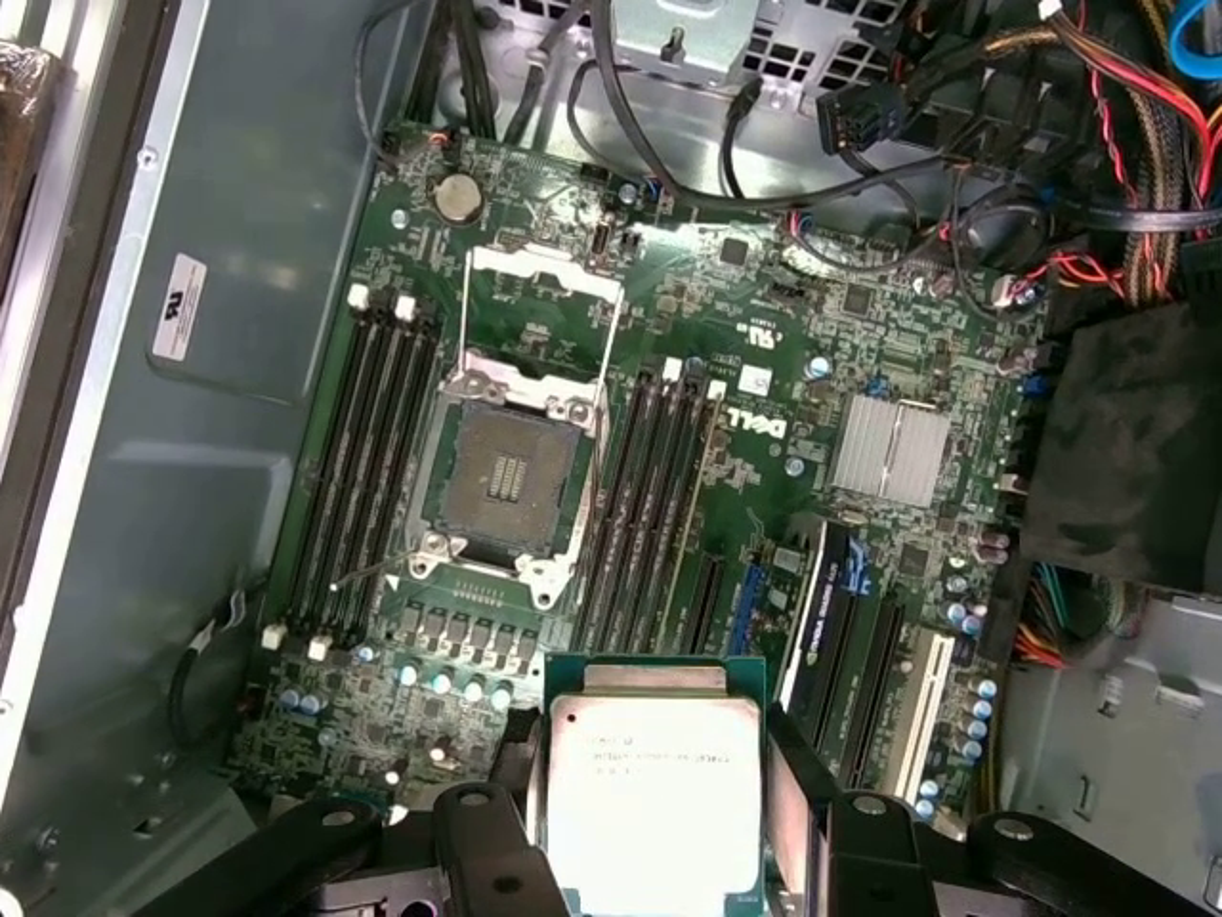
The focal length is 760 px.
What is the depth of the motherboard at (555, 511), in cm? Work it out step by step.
Real size ≈ 30.9 cm
Edge pixels: (303, 451), (996, 616)
Apparent size = √((996 - 303)² + (616 - 451)²) = 712 px
Depth = focal length · real size / apparent size = 760 · 30.9 / 712 = 33.0 cm
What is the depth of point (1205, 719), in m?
0.24
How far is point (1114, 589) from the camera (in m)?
0.27
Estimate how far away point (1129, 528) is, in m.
0.25
